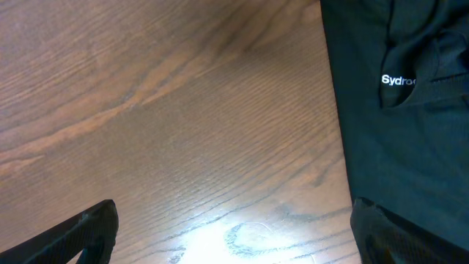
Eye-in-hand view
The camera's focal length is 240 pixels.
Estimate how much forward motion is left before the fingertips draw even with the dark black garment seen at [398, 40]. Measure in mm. 206
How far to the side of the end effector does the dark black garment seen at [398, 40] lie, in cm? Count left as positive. -18.1
